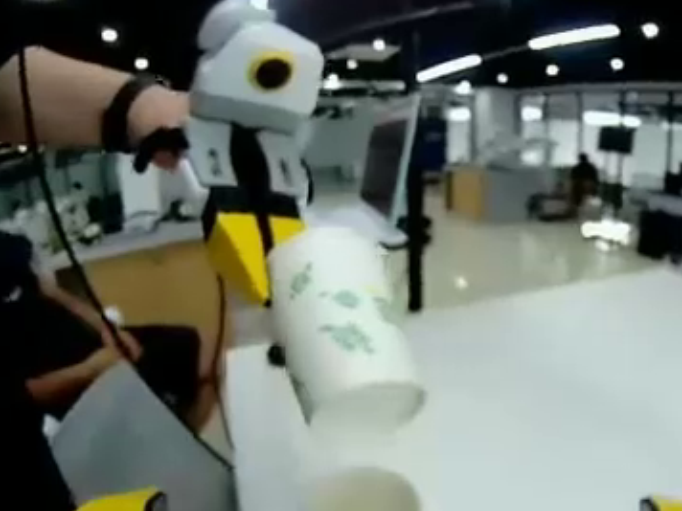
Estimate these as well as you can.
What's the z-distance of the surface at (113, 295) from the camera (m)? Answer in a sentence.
Judging by eye, the surface at (113, 295) is 1.76 m from the camera.
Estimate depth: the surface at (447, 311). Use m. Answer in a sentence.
The camera is separated from the surface at (447, 311) by 0.74 m.
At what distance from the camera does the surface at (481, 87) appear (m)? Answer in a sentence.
From where the picture was taken, the surface at (481, 87) is about 6.01 m away.
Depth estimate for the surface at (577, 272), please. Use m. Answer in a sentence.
The picture puts the surface at (577, 272) at a depth of 3.37 m.
